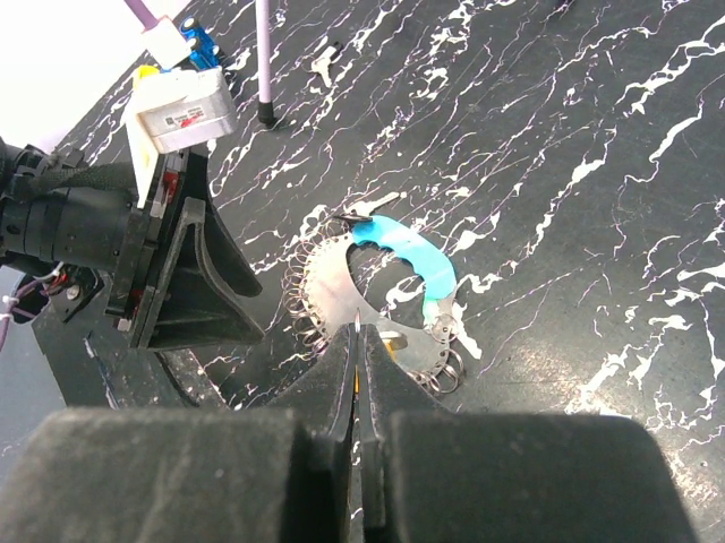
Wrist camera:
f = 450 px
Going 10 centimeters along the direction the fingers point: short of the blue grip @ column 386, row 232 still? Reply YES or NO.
YES
